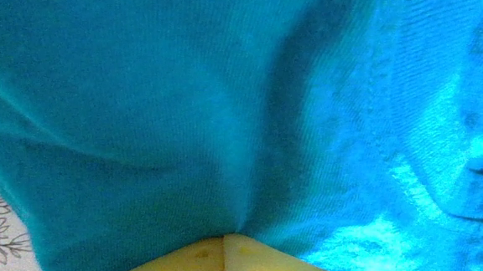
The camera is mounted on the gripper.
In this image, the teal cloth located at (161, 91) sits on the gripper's left.
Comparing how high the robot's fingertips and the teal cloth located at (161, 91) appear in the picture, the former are lower.
